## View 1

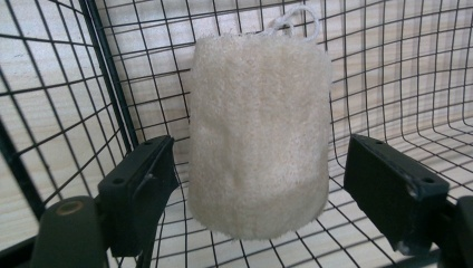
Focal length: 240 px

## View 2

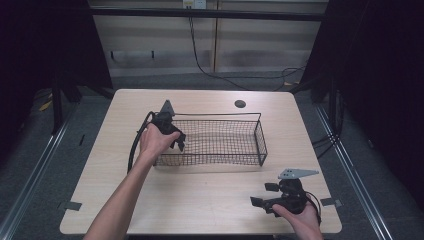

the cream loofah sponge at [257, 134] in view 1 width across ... 5.6cm
